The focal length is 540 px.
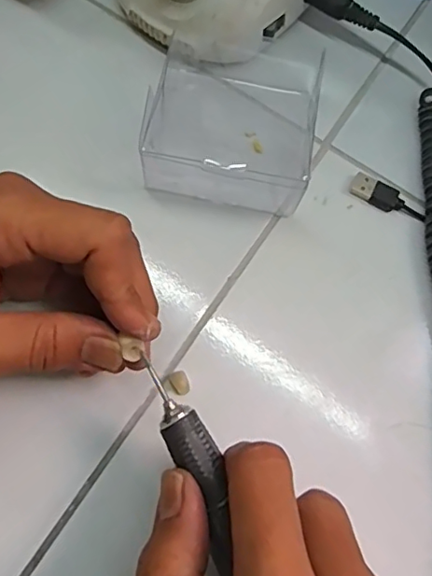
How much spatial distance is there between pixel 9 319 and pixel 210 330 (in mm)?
98

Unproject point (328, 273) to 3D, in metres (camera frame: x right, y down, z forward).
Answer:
(0.060, -0.009, 0.289)

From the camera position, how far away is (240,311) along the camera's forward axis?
0.923 feet

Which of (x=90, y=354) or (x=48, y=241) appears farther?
(x=90, y=354)

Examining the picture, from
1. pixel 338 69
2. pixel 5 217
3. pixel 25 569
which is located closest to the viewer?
pixel 5 217

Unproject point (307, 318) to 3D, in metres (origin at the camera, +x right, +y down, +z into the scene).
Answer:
(0.047, 0.014, 0.284)

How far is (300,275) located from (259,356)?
47mm

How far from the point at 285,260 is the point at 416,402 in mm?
92

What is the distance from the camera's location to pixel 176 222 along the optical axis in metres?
0.286

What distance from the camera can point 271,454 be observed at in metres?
0.209

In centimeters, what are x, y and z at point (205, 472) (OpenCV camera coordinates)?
(-0.4, 6.9, 22.2)

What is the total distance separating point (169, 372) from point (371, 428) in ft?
0.326

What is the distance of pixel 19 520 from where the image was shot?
10.00 inches

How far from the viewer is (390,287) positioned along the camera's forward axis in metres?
0.286

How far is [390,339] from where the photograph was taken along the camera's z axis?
278 millimetres

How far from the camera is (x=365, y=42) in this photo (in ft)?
1.055

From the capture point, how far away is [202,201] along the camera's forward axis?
0.954 ft

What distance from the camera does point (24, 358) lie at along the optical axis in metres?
0.219

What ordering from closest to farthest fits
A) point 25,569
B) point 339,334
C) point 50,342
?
point 50,342 → point 25,569 → point 339,334

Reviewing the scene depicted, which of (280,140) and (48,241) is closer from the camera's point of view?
(48,241)

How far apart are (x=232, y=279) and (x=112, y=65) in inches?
5.97

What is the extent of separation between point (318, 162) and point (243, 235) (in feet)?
0.207

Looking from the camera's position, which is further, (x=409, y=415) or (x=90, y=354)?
(x=409, y=415)
